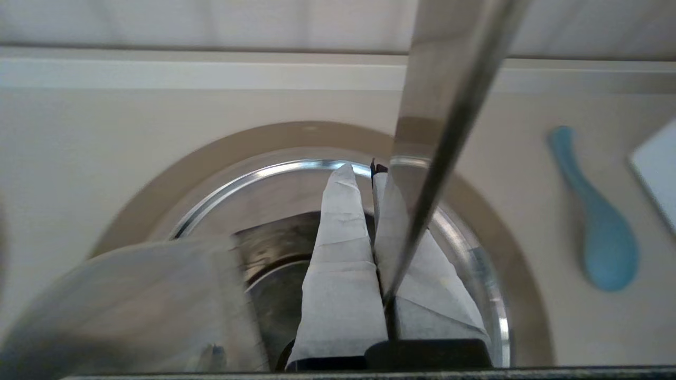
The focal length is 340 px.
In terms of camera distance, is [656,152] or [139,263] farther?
[656,152]

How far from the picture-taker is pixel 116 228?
0.776 feet

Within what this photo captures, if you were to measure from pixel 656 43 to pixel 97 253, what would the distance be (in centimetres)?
51.8

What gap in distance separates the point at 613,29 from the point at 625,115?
0.085 metres

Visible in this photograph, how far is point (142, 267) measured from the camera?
196 millimetres

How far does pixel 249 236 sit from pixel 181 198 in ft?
0.196

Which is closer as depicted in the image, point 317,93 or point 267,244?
point 267,244

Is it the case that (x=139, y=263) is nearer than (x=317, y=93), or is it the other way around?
(x=139, y=263)

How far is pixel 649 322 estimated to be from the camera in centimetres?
24.5

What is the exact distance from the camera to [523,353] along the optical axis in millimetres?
226

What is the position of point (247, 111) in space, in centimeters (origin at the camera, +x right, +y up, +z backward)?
(-8.0, 6.9, -29.7)

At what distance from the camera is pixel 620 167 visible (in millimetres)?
308

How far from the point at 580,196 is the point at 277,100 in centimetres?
27.7

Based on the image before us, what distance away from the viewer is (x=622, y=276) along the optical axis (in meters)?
0.254

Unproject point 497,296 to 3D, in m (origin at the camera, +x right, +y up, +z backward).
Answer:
(0.112, -0.075, -0.241)

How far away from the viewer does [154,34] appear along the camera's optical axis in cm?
28.0

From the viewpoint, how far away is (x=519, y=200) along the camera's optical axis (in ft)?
0.929
